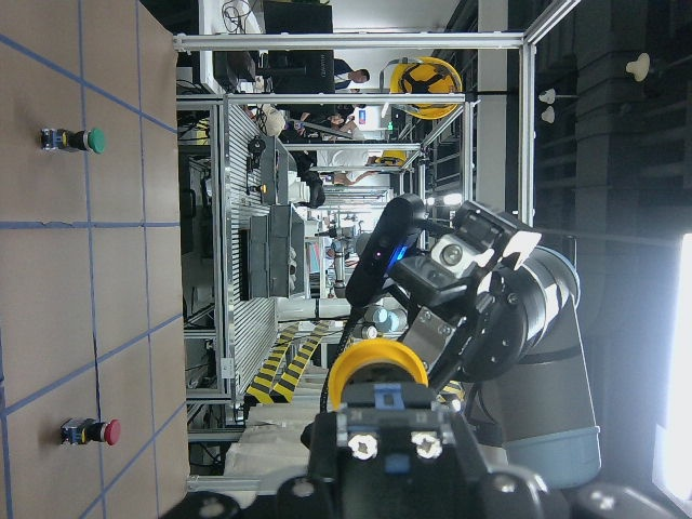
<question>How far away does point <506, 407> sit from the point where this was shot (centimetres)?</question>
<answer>40.8cm</answer>
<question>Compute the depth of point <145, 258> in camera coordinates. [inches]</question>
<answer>43.2in</answer>
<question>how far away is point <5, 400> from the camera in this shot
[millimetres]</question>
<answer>644mm</answer>
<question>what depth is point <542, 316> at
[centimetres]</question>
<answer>30.3cm</answer>
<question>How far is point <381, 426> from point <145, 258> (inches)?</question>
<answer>42.1in</answer>
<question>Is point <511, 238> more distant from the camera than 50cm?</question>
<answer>No</answer>
